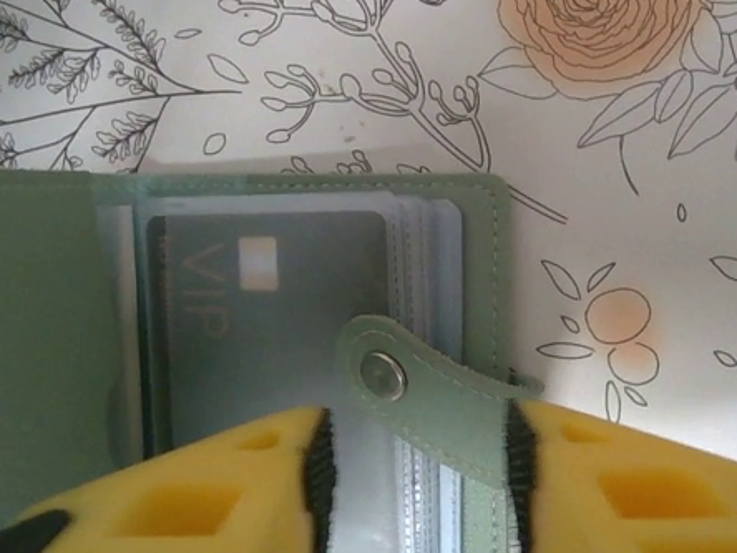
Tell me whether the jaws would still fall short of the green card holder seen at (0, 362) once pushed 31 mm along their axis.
no
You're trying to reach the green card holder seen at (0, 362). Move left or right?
left
